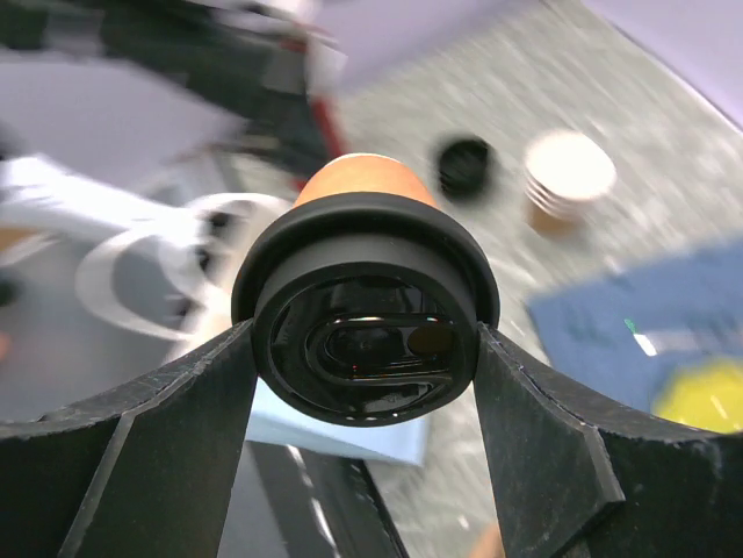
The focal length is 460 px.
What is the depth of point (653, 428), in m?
0.07
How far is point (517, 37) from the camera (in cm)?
82.8
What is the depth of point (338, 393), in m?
0.15
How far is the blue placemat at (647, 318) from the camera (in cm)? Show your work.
True size ≈ 14.6 cm
Endpoints: (634, 270), (666, 381)
Apparent size = √((666 − 634)² + (381 − 270)²) = 116 px
Depth = focal length × true size / apparent size = 460 × 14.6 / 116 = 57.9 cm
